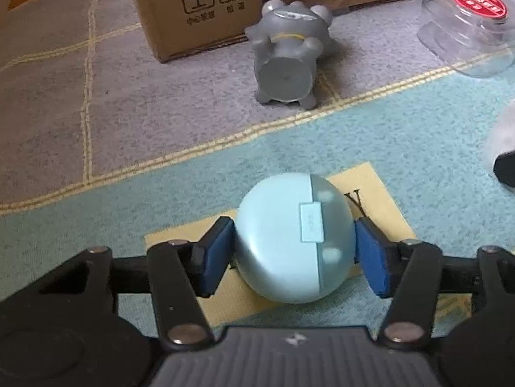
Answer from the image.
Once the image is turned upside down by a half-turn rotation, is the grey figurine on the right or left of the red lid? Return JSON.
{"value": "right"}
Does moving the grey figurine rightward, as the camera sees it, eat into the gap between it and the red lid? Return JSON.
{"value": "yes"}
